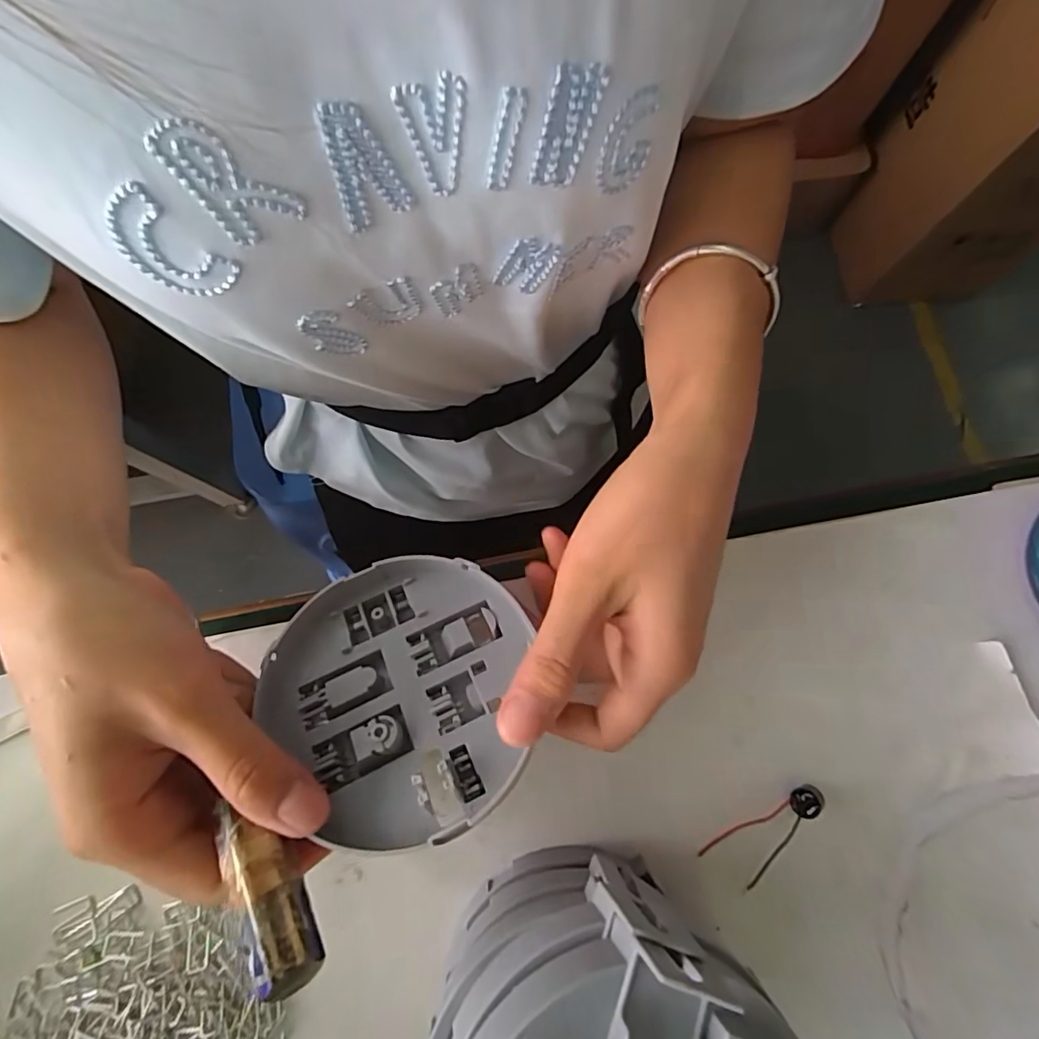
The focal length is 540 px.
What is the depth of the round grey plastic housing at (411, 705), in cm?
21.1
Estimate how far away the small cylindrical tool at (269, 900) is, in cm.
16.1
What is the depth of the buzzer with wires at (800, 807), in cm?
23.1
